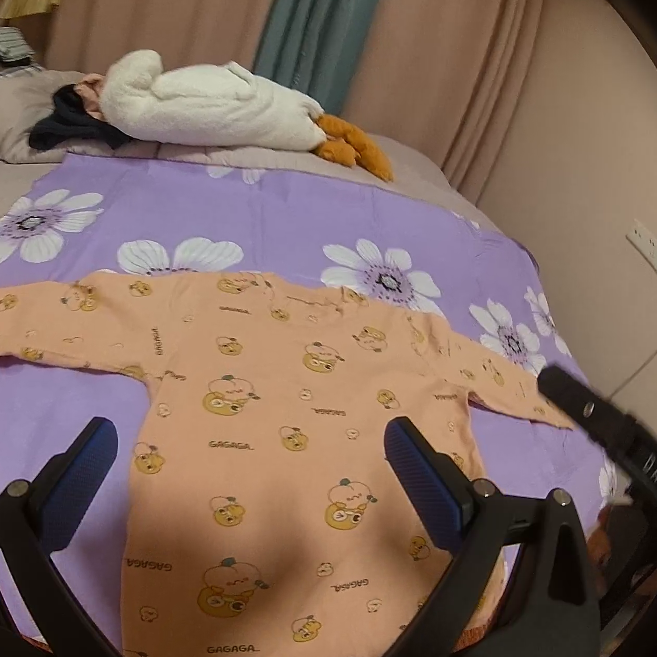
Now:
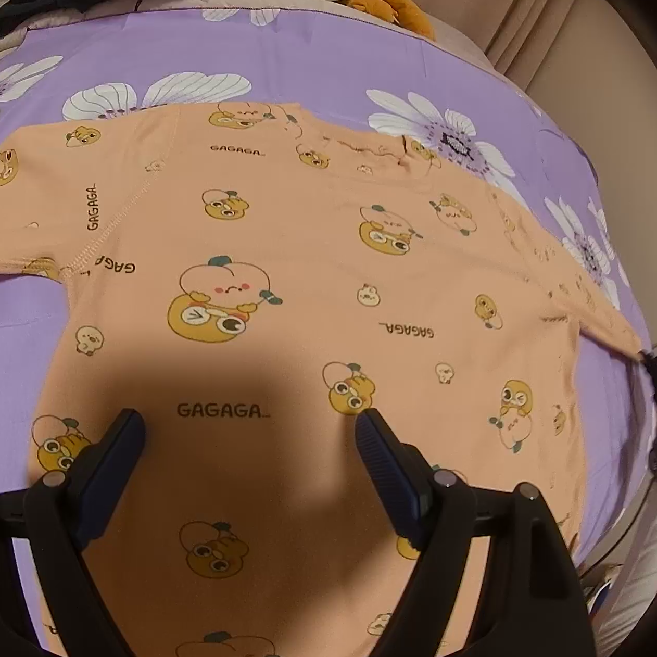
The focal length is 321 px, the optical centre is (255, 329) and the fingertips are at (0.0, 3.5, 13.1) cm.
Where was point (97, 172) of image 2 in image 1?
[155, 317]
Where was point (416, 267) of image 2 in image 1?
[337, 379]
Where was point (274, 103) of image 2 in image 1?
[257, 272]
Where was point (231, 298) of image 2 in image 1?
[234, 395]
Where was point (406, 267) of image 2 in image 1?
[331, 379]
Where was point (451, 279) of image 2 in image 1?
[360, 383]
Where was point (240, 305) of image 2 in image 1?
[239, 399]
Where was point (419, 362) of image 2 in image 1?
[335, 428]
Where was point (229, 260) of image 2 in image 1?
[232, 377]
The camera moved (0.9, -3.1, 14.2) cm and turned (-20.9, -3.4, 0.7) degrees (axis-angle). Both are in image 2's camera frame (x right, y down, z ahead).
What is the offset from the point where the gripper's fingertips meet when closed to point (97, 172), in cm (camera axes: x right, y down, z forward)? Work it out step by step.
In image 1: (155, 317)
Lens distortion: too large to triangulate
Estimated depth ≈ 15.8 cm
Right of the camera ≈ -9.4 cm
Down from the camera ≈ -9.4 cm
Offset = (right, down, depth) - fingertips = (-9.4, -9.4, 15.8) - (0.0, 3.5, 13.1) = (-9.4, -12.9, 2.7) cm
Between the fingers? no
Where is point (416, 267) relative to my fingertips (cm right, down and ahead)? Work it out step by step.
In image 1: (337, 379)
Lens distortion: too large to triangulate
Estimated depth ≈ 16.8 cm
Right of the camera ≈ 9.4 cm
Down from the camera ≈ -3.6 cm
Offset = (right, down, depth) - fingertips = (9.4, -3.6, 16.8) - (0.0, 3.5, 13.1) = (9.4, -7.1, 3.7) cm
Between the fingers? no
